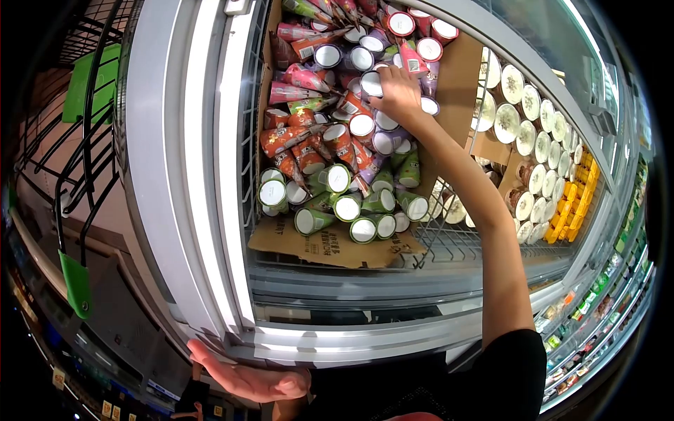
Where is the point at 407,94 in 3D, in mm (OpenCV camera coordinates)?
(124, -193, 308)

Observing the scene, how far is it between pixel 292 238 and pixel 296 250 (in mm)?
46

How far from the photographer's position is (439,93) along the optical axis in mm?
398

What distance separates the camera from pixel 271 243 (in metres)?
0.402

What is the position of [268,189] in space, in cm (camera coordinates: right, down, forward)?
(-12.7, -4.1, 41.2)

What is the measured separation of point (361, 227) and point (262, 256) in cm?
22.1

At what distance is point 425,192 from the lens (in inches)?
18.72

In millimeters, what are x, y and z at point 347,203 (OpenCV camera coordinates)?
(32, -14, 472)

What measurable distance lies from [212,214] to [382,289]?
38.2cm

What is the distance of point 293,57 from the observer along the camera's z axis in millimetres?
395

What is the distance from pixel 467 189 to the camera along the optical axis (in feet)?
0.865

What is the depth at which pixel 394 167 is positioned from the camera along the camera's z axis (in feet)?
1.832

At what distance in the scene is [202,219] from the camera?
127mm

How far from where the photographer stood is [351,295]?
408 mm

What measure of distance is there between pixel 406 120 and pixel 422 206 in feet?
0.686

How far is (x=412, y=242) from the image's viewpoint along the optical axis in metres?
0.489
